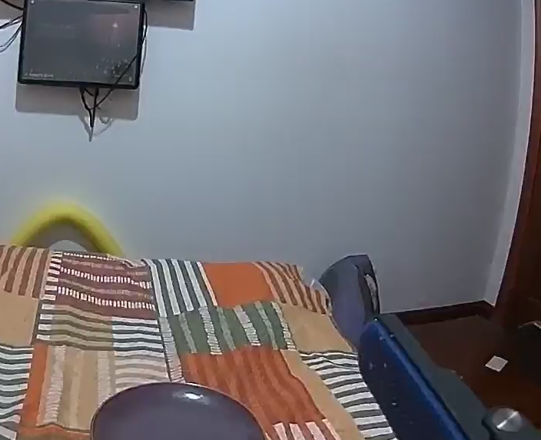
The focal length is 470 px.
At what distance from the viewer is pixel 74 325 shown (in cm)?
68.7

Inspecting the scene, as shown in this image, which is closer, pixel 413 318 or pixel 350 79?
pixel 350 79

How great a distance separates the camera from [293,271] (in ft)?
3.40

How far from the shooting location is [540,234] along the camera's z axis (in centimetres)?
206.2

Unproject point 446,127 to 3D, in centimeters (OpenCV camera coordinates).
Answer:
(80.9, -39.4, 201.4)

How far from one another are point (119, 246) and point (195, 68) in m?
0.68

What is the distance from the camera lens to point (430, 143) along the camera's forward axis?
2.00 m

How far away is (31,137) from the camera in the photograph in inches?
55.29

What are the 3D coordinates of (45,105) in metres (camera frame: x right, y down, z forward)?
(-0.730, -0.378, 1.395)

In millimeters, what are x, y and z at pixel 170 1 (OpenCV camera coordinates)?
(-314, -738, 1457)

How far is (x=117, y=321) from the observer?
73.7 cm

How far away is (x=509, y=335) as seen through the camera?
2183 mm

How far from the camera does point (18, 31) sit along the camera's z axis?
50.97 inches

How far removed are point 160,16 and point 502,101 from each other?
66.48 inches

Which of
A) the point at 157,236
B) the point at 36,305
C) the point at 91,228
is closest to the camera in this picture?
the point at 36,305

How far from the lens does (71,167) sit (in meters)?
1.48

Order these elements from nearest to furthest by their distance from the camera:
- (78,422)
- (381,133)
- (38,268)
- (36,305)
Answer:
(78,422) < (36,305) < (38,268) < (381,133)

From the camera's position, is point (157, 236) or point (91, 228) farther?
point (157, 236)

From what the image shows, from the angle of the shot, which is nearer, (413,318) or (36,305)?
(36,305)

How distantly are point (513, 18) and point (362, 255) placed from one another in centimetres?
147.6

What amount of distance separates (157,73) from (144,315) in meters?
0.99

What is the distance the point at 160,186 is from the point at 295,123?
21.60 inches

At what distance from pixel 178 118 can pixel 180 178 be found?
214 millimetres
